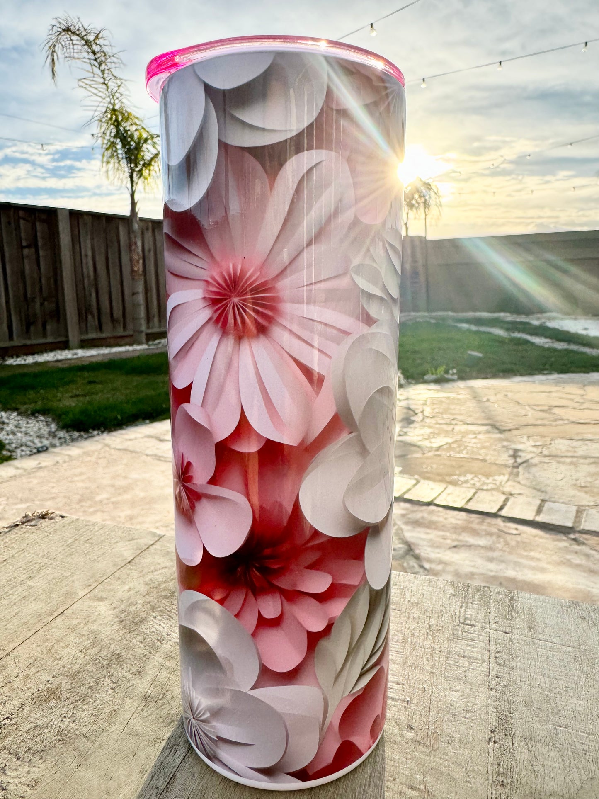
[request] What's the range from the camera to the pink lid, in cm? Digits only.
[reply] 21.3
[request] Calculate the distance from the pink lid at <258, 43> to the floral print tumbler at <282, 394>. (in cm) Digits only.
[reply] 9.3
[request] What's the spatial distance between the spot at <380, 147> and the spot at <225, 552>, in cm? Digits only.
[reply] 12.4
